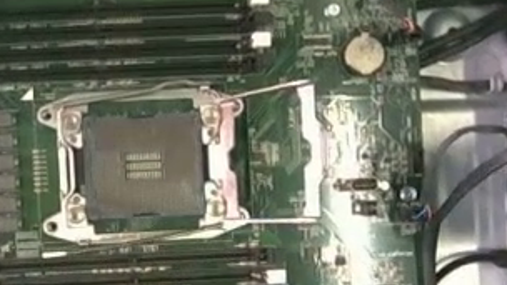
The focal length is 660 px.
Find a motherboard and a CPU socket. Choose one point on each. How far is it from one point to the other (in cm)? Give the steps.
Motherboard: pixel (127, 199), depth ≈ 32.9 cm
CPU socket: pixel (145, 169), depth ≈ 32.8 cm
Gap in the image plane ≈ 1.8 cm
Depth gap = 32.9 - 32.8 = 0.1 cm
Total distance = √(gap in the image plane² + depth gap²) = √(1.8² + 0.1²) = 1.8 cm
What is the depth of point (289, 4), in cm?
33.1
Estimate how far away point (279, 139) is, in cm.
33.2
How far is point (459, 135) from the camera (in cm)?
35.1
